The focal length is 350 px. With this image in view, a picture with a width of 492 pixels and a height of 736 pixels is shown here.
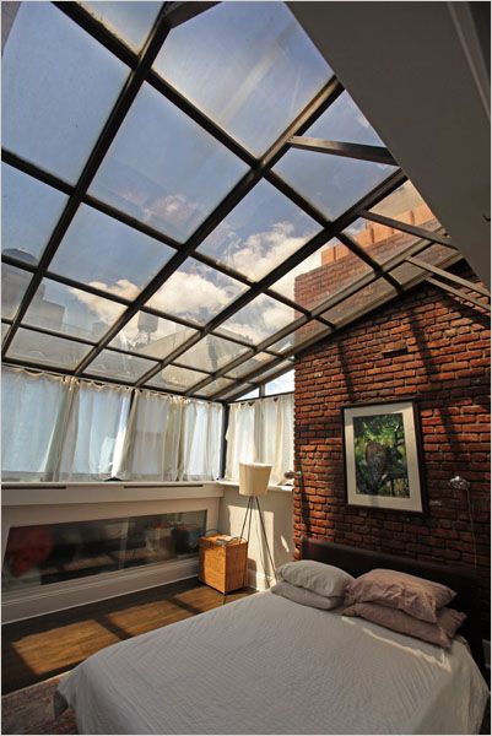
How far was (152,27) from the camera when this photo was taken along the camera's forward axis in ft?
5.27

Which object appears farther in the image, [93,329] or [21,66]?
[93,329]

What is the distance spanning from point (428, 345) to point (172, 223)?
99.4 inches

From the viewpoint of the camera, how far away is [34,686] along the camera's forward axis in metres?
2.43

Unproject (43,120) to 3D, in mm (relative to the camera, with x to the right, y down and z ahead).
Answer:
(-1069, -1305, 1849)

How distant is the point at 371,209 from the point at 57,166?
2117mm

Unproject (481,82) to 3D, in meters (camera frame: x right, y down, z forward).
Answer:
(0.58, -0.70, 0.86)

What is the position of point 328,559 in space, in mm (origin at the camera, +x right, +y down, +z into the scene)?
(808, 1888, 3441)

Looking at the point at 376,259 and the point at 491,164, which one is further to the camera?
the point at 376,259

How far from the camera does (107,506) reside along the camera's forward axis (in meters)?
4.15

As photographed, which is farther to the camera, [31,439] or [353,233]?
[31,439]

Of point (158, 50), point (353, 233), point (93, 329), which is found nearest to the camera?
point (158, 50)

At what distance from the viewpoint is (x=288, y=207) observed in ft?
8.30

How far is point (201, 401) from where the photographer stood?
5391mm

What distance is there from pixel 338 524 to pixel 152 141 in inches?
142

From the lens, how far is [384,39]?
3.15 ft

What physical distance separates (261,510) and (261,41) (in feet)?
14.6

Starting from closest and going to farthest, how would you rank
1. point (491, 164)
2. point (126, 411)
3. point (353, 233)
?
point (491, 164) < point (353, 233) < point (126, 411)

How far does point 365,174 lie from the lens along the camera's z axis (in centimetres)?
232

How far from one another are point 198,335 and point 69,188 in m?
1.87

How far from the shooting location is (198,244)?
103 inches

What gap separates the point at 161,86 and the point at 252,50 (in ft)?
1.59

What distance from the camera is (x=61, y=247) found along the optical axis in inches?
100
